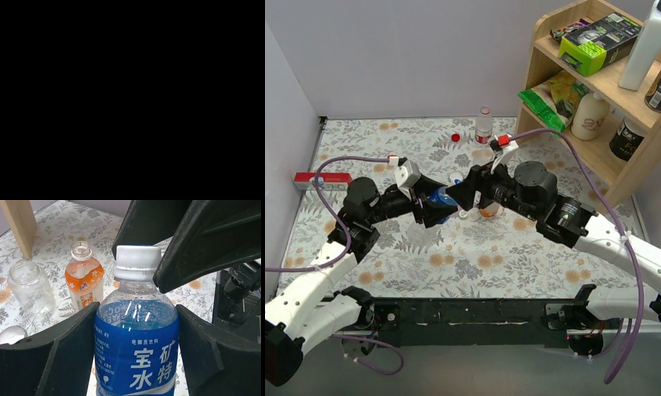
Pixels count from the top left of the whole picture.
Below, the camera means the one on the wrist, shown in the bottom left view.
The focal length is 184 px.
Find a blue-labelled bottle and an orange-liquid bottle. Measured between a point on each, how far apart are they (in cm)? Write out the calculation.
Blue-labelled bottle: at (136, 349), depth: about 10.2 cm
Orange-liquid bottle: at (84, 284), depth: about 30.6 cm
Gap in the image plane: about 9.7 cm
Depth gap = 30.6 - 10.2 = 20.4 cm
Distance = sqrt(gap in the image plane^2 + depth gap^2) = sqrt(9.7^2 + 20.4^2) = 22.6 cm
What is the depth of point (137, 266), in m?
0.109
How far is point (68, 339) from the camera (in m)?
0.086
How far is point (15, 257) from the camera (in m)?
0.541
